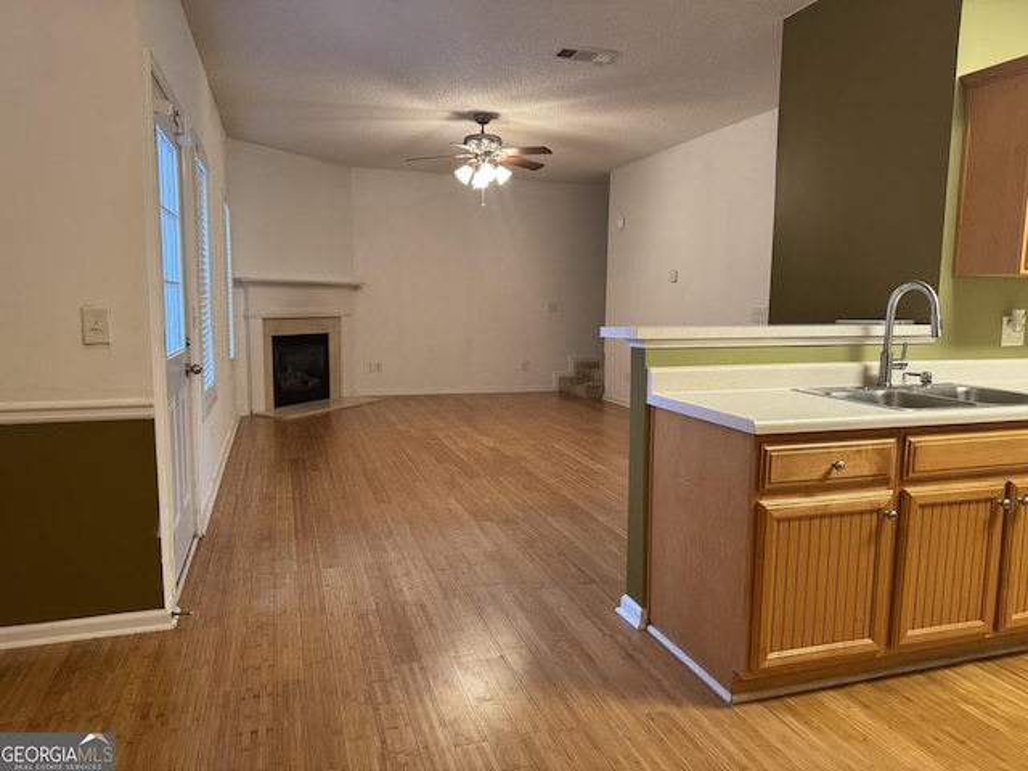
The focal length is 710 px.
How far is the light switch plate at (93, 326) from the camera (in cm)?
232.2
